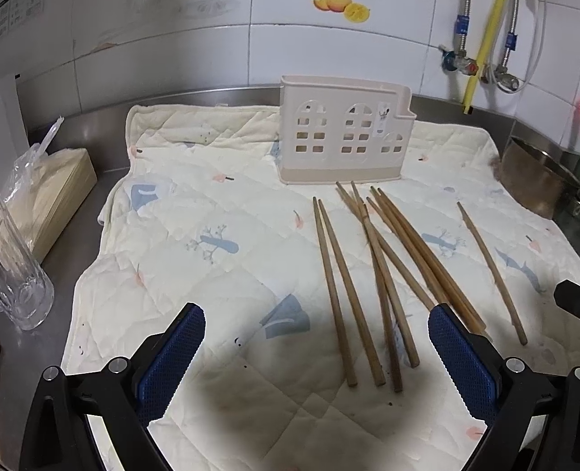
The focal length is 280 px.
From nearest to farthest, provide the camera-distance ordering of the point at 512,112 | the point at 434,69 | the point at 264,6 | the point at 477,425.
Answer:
the point at 477,425, the point at 264,6, the point at 434,69, the point at 512,112

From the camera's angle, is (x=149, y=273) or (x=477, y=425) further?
(x=149, y=273)

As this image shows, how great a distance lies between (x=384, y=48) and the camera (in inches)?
15.38

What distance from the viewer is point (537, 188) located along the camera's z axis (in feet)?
1.075

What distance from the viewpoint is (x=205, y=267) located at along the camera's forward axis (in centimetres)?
26.5

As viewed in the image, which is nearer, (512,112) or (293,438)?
(293,438)

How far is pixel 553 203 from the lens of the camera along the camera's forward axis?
1.054ft

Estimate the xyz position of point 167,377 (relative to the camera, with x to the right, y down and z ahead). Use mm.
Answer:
(-41, 46, 75)

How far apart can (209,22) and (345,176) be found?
0.333 m

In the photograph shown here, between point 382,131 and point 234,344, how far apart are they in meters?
0.315

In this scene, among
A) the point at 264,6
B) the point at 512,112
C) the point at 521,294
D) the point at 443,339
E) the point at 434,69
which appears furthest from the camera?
the point at 512,112

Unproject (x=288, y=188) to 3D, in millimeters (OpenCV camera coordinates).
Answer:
(-2, -64, 375)

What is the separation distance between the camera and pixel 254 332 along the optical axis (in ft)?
0.706

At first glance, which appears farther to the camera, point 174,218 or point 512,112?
point 512,112

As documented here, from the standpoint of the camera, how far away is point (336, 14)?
0.344 metres

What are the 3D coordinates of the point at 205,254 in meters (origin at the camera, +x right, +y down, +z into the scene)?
(-0.087, 0.020, 0.277)

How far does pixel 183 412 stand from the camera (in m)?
0.158

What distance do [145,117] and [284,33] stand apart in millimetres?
259

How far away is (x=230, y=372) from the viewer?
187 mm

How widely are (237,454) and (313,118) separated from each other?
0.348m

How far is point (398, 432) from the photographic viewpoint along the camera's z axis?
5.80 inches

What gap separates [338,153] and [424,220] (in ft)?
0.475

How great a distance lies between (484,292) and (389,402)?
0.164 meters
